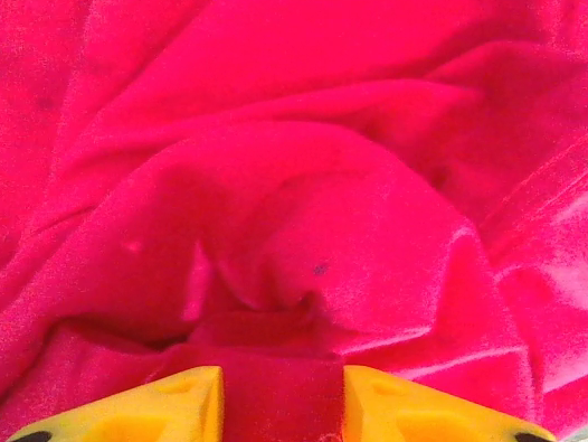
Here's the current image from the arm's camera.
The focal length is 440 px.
Report the point-to-point distance between the surface at (338, 229) and the surface at (417, 232). I need it in cm. Just the number.
Answer:
2
How far is the surface at (123, 69) from where the picture was taken in cm? Just the number.
Answer:
12
Who is nearer to the camera, the surface at (242, 175) or the surface at (447, 94)?
Answer:
surface at (242, 175)
Where along the depth axis is the surface at (512, 168), counting from the camera in cm? Just the number.
Answer:
11
Let me know the depth of the surface at (417, 232). I need it in cm. Just the number.
Answer:
10
Is the surface at (74, 199) more than 5 centimetres from where the picture was taken? (yes/no)
Answer:
Yes
